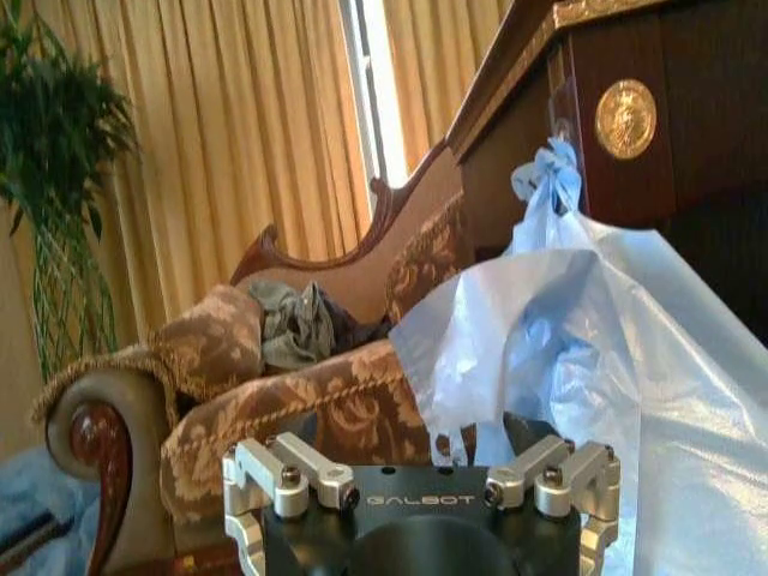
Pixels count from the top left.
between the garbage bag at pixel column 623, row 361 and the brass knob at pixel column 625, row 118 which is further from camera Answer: The brass knob
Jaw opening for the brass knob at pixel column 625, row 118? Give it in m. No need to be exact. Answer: 0.04 metres
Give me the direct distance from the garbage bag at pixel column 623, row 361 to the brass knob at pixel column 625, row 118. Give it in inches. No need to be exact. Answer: 6 inches
